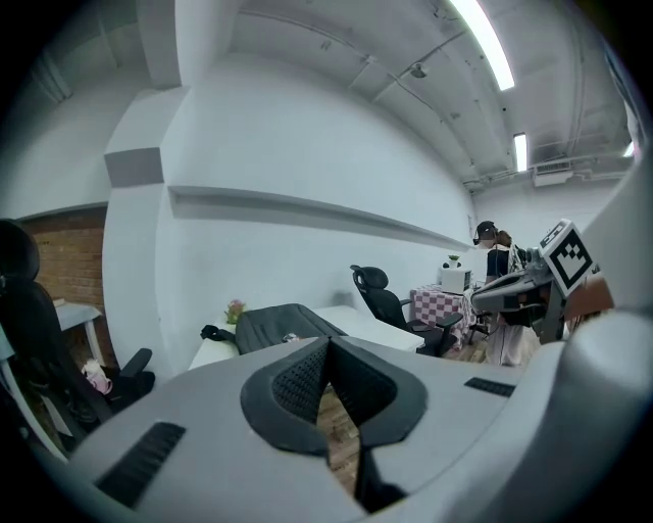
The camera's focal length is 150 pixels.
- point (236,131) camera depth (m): 0.736
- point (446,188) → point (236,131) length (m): 3.147
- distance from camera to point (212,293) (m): 0.821
